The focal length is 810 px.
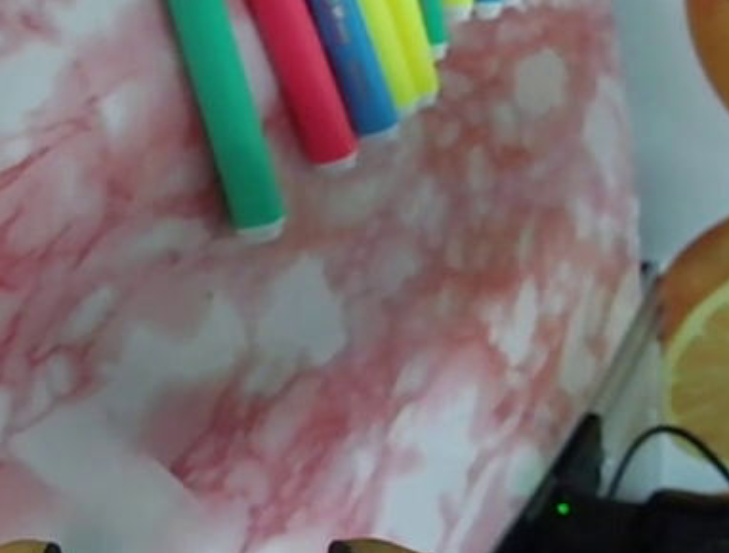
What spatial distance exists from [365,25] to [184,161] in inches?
3.35

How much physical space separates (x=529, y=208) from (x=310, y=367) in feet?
0.650

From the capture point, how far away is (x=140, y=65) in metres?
0.207

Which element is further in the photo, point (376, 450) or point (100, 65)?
point (376, 450)

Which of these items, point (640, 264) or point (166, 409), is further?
point (640, 264)

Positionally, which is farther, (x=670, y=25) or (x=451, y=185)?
(x=670, y=25)

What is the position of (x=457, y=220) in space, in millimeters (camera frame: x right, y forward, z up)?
(41, 359, 24)

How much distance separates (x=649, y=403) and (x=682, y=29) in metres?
0.329

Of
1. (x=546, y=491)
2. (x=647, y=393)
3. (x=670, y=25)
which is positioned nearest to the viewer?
(x=546, y=491)

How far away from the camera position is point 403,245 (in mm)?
324

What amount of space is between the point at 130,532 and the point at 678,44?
0.567 metres

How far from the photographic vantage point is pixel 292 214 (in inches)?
10.40

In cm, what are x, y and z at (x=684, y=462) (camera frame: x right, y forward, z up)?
(32.5, 74.0, -18.9)

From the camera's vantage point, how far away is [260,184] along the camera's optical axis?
232 millimetres

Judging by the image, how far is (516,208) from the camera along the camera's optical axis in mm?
415

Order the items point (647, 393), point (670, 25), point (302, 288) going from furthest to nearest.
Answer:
1. point (647, 393)
2. point (670, 25)
3. point (302, 288)

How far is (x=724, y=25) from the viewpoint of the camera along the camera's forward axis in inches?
22.69

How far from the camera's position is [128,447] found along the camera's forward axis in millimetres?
214

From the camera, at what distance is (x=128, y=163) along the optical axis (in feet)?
0.678

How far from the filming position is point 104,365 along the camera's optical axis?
0.205 metres

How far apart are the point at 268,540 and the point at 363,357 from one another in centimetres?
7.7

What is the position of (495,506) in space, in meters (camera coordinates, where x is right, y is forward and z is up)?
(0.075, 0.428, -0.126)

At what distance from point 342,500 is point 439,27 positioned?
0.613 ft
